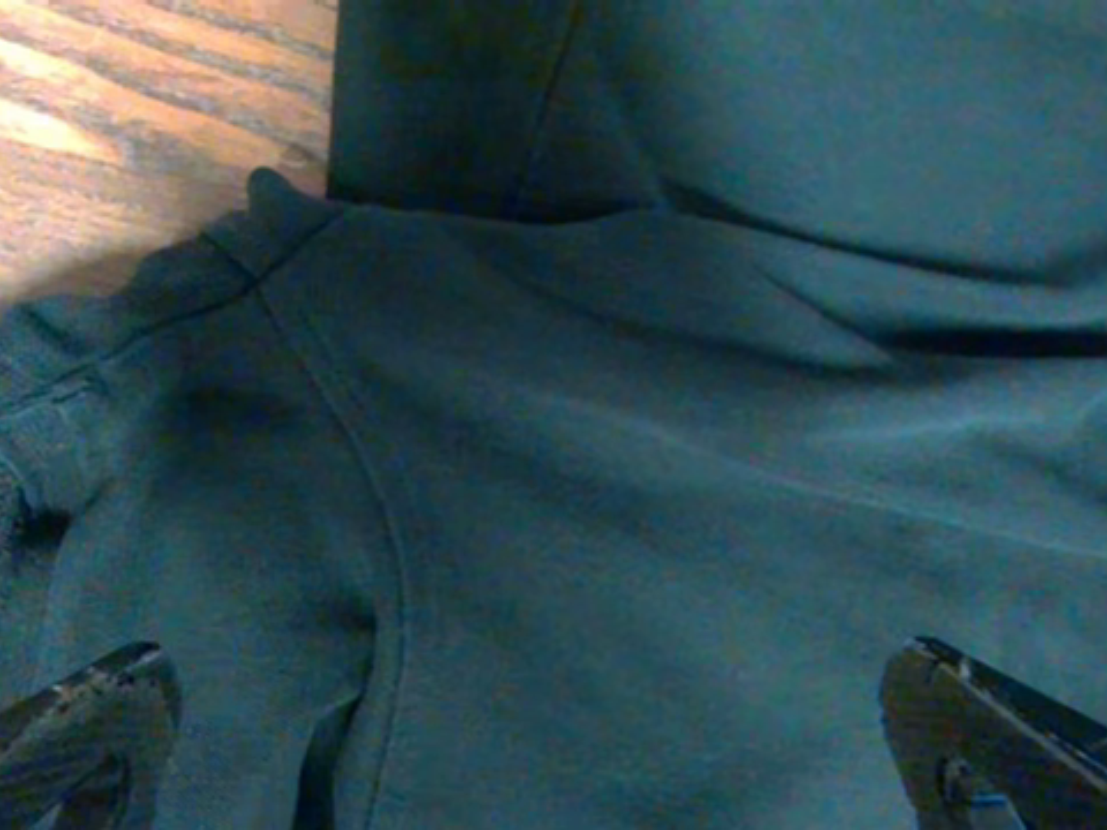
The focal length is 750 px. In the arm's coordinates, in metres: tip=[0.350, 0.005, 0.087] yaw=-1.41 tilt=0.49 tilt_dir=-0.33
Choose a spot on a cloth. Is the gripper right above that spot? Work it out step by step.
Cloth: pixel (725, 379)
Spot straight below the gripper: (437, 538)
Offset right in the image ≈ 0.076 m
Offset up in the image ≈ 0.040 m
Image right, in the arm's axes = (cos(yaw), sin(yaw)) = (cos(-1.41), sin(-1.41)) = (0.160, -0.987)
Image up, in the arm's axes = (-sin(yaw), cos(yaw)) = (0.987, 0.160)
Move = offset right × image right + offset up × image up = 0.076 × (0.160, -0.987) + 0.040 × (0.987, 0.160) = (0.052, -0.069) m
Target = tip + move = (0.350, 0.005) + (0.052, -0.069) = (0.402, -0.064) m
Distance to move = √(0.052² + (-0.069)²) = 0.086 m
Lined up (within 0.02 m)? 0.086 ≥ 0.02, so no
